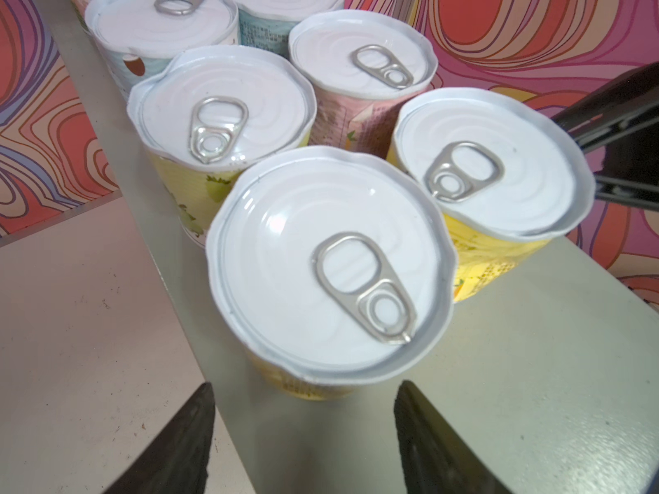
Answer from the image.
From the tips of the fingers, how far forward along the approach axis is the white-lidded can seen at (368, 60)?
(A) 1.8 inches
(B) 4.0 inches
(B)
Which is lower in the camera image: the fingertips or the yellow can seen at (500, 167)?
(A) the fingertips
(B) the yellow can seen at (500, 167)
(A)
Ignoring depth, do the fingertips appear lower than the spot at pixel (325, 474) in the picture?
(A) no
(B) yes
(A)
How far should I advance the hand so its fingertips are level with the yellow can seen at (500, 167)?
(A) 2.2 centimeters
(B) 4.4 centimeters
(B)
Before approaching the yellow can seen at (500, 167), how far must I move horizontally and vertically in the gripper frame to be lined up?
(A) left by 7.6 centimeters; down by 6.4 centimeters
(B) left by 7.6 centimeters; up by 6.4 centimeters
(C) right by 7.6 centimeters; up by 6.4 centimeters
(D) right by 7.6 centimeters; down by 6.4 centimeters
(C)
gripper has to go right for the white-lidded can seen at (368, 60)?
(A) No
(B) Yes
(B)
